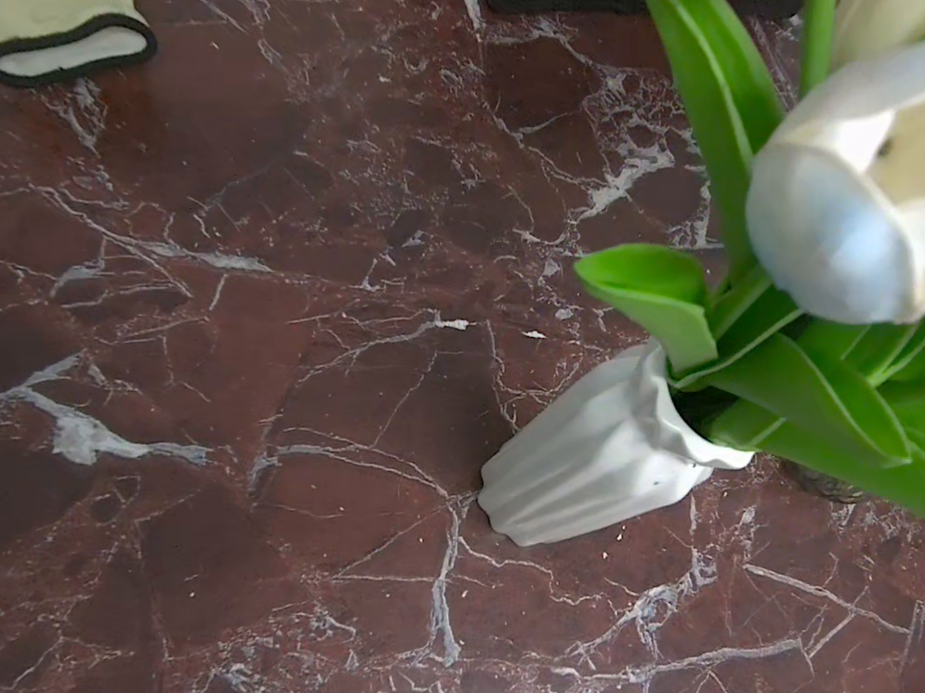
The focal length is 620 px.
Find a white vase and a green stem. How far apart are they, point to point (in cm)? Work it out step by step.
White vase: pixel (611, 454), depth: about 22.9 cm
Green stem: pixel (815, 17), depth: about 10.9 cm
Difference across the image: about 8.0 cm
Depth difference = 22.9 - 10.9 = 12.0 cm
Straight-line distance = sqrt(difference across the image^2 + depth difference^2) = sqrt(8.0^2 + 12.0^2) = 14.4 cm
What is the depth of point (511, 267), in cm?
41.2
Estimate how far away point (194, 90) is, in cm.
36.5
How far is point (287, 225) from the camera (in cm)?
36.3
